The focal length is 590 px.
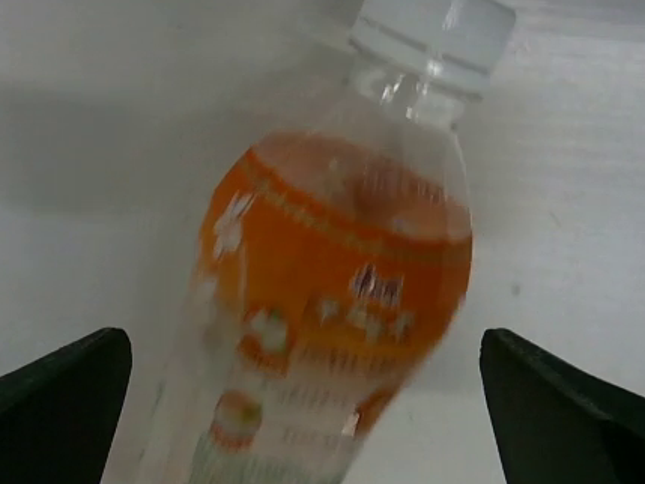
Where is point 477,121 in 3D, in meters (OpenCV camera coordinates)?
(0.044, -0.035, 0.170)

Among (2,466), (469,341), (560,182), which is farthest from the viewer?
(469,341)

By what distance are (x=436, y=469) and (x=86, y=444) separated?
0.146 meters

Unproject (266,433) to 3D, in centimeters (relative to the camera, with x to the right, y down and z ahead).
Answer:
(-1.4, 4.8, 14.5)

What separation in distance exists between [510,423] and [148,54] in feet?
0.452

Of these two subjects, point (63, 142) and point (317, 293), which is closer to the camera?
point (317, 293)

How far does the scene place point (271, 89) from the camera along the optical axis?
0.564ft

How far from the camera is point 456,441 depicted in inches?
8.53

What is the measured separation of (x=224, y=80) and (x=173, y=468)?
0.112 m

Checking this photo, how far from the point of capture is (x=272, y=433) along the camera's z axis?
0.145 metres

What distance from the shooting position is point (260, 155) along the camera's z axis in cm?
13.5

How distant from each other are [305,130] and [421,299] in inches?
1.92

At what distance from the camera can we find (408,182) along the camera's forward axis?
13.2 centimetres

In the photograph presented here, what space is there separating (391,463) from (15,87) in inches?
7.24

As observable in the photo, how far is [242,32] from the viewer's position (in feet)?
0.546

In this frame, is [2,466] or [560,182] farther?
[560,182]

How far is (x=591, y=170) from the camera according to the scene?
0.566ft

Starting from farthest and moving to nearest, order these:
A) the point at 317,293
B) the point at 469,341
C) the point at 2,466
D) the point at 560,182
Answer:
the point at 469,341, the point at 560,182, the point at 317,293, the point at 2,466

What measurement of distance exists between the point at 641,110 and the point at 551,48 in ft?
0.104

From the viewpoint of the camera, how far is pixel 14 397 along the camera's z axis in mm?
96

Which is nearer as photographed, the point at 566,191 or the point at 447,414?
the point at 566,191

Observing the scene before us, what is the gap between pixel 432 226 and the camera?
0.129 m

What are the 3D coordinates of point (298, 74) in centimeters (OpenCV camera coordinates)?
(-0.7, -4.7, 16.9)
